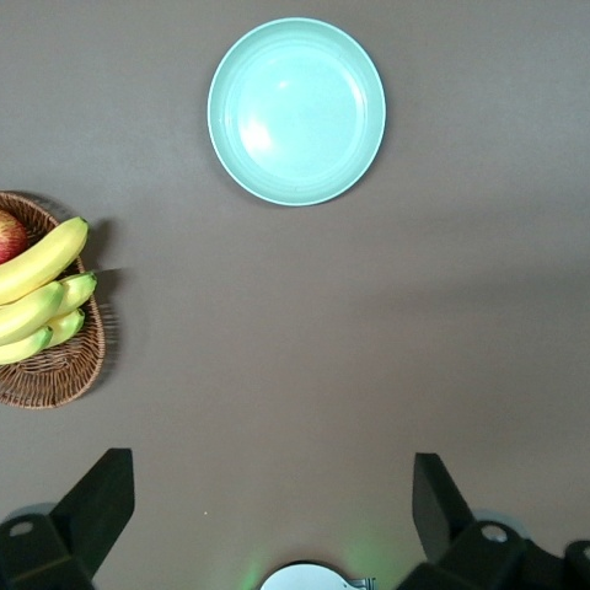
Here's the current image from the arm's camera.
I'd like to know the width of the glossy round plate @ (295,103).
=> Approx. 19.7 centimeters.
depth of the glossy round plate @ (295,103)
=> Approx. 54.7 centimeters.
